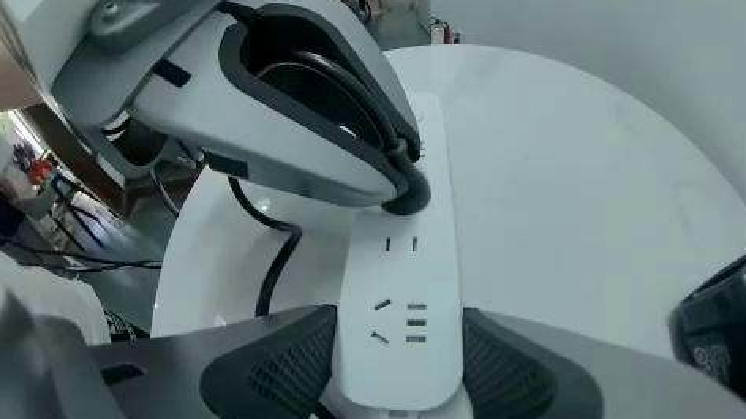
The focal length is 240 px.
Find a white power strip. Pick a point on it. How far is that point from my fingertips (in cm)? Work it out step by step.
Where the fingertips would meet: at (388, 307), depth ≈ 10.7 cm
White power strip: at (405, 283), depth ≈ 9.7 cm
Ahead = object depth − fingertip depth = 9.7 − 10.7 = -1.0 cm
Right of the fingertips ≈ 0.8 cm
Down from the fingertips ≈ -1.6 cm
Total distance = √(ahead² + right² + down²) = √((-1.0)² + 0.8² + (-1.6)²) = 2.0 cm
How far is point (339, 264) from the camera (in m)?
0.14
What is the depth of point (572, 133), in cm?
19.7
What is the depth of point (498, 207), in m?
0.16
